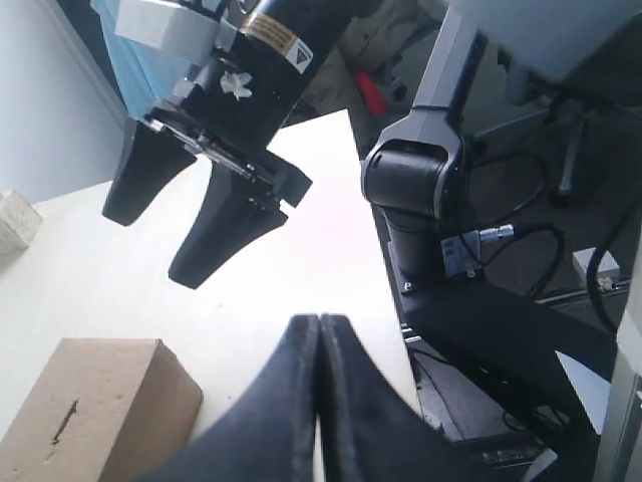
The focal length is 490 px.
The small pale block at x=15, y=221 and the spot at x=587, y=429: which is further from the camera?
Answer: The small pale block at x=15, y=221.
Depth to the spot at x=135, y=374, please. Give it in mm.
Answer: 491 millimetres.
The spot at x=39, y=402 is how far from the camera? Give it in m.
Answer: 0.504 metres.
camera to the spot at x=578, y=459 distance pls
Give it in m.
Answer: 0.493 metres.
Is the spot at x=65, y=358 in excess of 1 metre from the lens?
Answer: No.
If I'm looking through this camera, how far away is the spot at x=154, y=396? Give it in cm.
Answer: 50.1 centimetres.
